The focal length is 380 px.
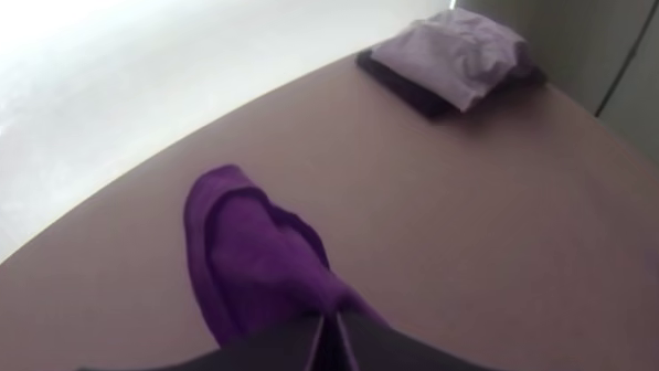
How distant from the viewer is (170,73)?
0.547m

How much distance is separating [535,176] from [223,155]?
1.437 feet

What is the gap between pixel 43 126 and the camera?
1.384ft

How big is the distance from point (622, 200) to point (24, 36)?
0.894 meters

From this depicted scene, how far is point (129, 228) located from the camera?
39.9 centimetres

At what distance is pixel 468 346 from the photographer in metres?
0.337

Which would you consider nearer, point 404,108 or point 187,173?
point 187,173

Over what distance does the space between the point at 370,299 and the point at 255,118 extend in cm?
30.2

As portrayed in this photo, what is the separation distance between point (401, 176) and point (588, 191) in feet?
1.020

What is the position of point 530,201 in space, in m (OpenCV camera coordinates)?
(0.273, 0.017, 0.467)

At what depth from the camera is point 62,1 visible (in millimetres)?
350

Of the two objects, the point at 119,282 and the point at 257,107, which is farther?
the point at 257,107

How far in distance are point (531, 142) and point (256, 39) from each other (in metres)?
0.495

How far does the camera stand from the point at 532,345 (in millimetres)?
338

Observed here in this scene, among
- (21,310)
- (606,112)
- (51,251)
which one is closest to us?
(21,310)

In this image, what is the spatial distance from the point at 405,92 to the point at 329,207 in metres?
0.245

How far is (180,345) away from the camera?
1.048 feet

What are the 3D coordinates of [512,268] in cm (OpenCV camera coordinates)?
(21.3, 9.3, 39.8)

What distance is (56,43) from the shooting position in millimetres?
378

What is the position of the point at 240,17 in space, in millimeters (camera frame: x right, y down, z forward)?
(-147, -283, 581)

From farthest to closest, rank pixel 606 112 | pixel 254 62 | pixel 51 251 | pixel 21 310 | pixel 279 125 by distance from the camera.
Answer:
pixel 606 112
pixel 254 62
pixel 279 125
pixel 51 251
pixel 21 310

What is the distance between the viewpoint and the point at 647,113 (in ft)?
3.483

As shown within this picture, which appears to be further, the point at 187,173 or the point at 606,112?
the point at 606,112
